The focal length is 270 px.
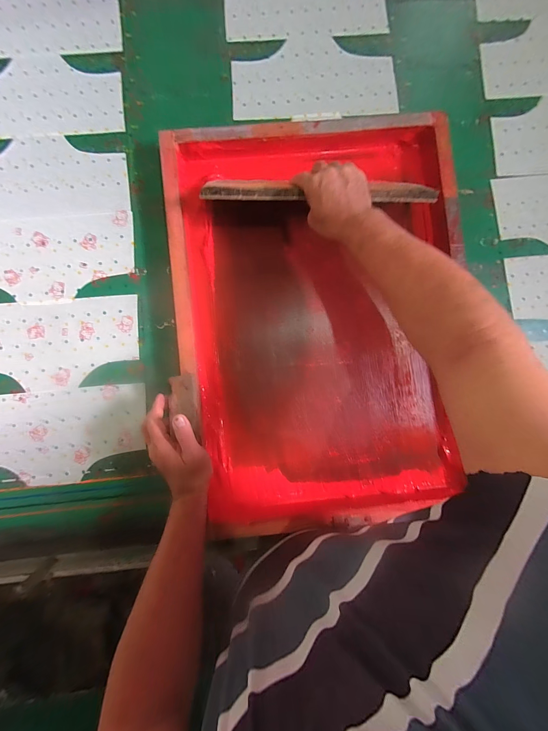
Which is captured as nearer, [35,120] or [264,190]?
[264,190]

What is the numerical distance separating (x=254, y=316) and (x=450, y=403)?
34.8cm

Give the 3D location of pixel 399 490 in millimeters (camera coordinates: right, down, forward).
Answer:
(229, 229, 493)

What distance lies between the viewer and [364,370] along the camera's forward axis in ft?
1.666

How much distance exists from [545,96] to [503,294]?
0.428 m

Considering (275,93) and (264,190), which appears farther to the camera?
(275,93)

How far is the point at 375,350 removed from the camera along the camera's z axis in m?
0.508

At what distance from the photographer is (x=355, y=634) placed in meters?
0.214

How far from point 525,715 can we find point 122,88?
3.070ft

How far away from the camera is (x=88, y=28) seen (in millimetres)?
546

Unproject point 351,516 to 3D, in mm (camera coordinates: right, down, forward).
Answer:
(129, 254, 452)

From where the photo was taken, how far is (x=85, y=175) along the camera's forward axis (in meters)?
0.525

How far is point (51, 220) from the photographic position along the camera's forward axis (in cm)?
51.7

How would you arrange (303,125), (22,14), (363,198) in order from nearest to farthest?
(363,198) → (303,125) → (22,14)

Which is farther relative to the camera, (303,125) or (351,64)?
(351,64)

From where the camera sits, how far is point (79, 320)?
0.504 m

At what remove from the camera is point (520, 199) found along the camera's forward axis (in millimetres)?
532

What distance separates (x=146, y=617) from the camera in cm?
31.2

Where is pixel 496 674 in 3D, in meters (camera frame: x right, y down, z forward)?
(0.122, 0.170, 0.148)

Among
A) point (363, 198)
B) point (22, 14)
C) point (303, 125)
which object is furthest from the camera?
point (22, 14)

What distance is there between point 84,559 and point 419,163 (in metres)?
0.976

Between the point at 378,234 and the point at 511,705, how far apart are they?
0.418 meters

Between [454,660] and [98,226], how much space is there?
72.5 cm
